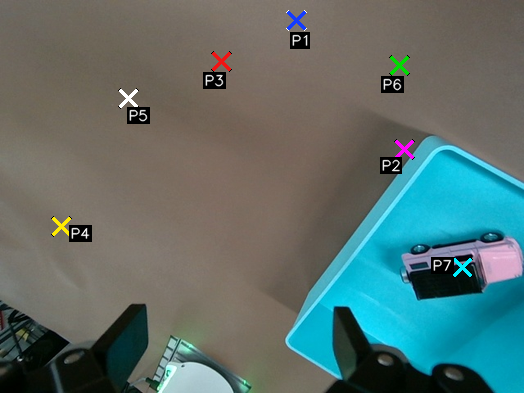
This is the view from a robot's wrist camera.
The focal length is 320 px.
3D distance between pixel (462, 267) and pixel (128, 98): 50.6 centimetres.
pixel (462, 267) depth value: 36.2 centimetres.
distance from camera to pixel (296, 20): 36.5 centimetres.
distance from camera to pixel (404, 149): 38.1 centimetres.
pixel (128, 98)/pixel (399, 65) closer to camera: Pixel (399, 65).
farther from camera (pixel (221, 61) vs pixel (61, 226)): Pixel (61, 226).
